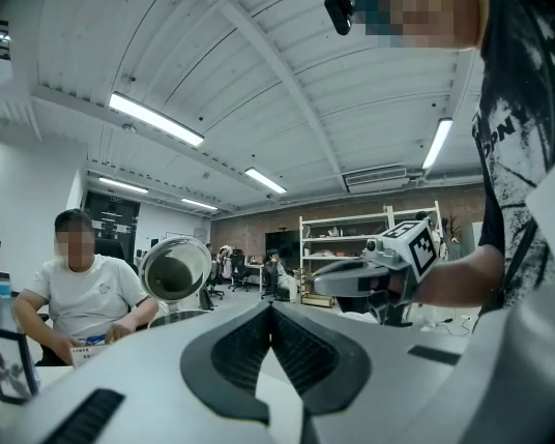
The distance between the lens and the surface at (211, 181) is 12 ft.
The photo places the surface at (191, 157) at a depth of 8 ft.
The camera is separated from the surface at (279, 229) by 15 ft.
